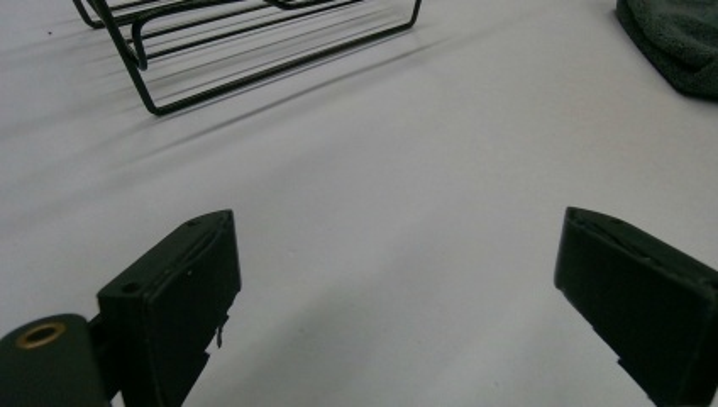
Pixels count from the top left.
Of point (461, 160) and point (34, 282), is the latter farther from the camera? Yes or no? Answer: no
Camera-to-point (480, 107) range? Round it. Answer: about 9 inches
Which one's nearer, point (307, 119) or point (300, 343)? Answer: point (300, 343)
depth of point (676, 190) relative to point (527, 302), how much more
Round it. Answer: about 2 inches
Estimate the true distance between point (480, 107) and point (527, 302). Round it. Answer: about 5 inches
